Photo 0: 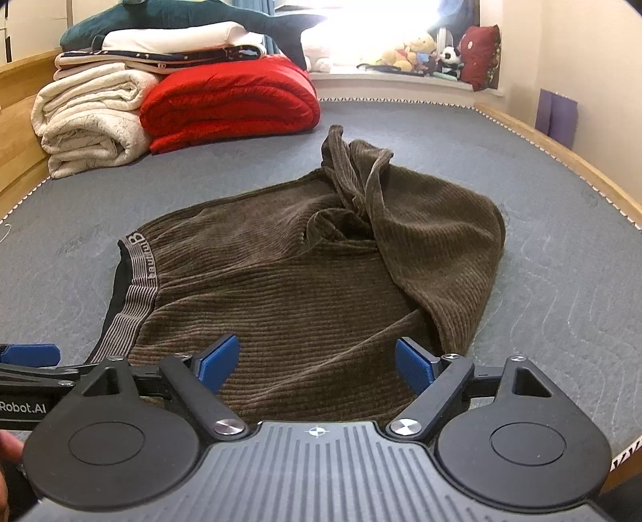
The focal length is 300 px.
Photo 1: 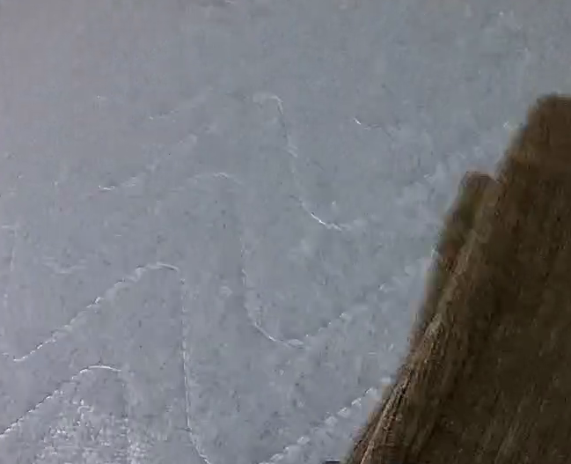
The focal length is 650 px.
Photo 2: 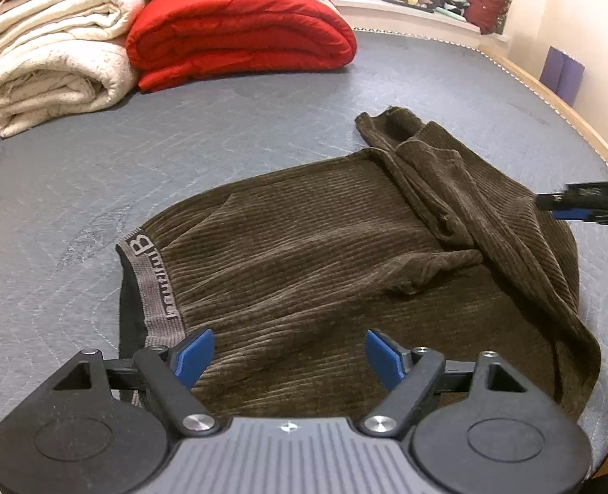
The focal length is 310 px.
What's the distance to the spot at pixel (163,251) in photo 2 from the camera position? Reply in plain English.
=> By my estimate, the spot at pixel (163,251) in photo 2 is 316 mm from the camera.
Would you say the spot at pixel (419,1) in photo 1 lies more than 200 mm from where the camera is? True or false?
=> True
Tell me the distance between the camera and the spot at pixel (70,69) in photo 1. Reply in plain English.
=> Measured from the camera, the spot at pixel (70,69) in photo 1 is 483 mm away.
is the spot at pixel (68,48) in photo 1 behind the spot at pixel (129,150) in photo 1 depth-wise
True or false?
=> True
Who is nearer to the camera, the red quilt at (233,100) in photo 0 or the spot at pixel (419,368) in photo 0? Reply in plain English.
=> Checking the red quilt at (233,100) in photo 0 against the spot at pixel (419,368) in photo 0, the one with less depth is the spot at pixel (419,368) in photo 0.
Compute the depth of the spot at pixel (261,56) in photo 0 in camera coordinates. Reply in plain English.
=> The spot at pixel (261,56) in photo 0 lies at roughly 775 mm from the camera.
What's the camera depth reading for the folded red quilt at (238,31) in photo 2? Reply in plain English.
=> Seen from the camera, the folded red quilt at (238,31) in photo 2 lies at a depth of 573 mm.
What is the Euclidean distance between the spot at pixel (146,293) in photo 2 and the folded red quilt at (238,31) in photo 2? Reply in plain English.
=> Going straight from the spot at pixel (146,293) in photo 2 to the folded red quilt at (238,31) in photo 2 covers 616 mm.
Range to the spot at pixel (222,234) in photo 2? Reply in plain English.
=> The depth of the spot at pixel (222,234) in photo 2 is 341 mm.
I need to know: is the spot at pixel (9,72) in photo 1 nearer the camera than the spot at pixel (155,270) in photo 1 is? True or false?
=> False
